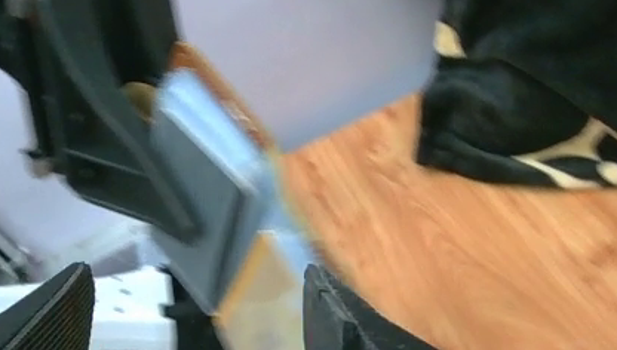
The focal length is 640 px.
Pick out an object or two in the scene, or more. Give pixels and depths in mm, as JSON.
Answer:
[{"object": "tan panel", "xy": [269, 321], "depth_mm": 241}, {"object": "card holder", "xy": [209, 163], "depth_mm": 243}]

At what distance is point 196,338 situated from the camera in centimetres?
51.7

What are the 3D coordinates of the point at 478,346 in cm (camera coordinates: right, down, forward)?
(14.5, 14.9, 57.1)

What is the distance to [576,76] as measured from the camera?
0.59 m

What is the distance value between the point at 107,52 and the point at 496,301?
44.7 cm

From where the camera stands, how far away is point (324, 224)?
727mm

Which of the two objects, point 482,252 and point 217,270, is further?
point 482,252

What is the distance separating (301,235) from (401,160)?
0.55 metres

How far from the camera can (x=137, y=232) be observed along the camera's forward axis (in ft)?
2.67

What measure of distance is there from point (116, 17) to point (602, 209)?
1.682 feet

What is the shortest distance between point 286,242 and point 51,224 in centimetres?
68.7

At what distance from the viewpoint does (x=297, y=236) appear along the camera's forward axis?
222mm

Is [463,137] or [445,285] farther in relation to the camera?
[463,137]

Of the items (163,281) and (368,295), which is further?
(368,295)

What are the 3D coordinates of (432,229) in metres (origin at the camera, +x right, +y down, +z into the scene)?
(0.124, 0.056, 0.675)

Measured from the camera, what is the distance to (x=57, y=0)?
251 millimetres

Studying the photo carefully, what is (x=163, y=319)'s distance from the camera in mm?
501

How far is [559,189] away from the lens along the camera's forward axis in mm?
659
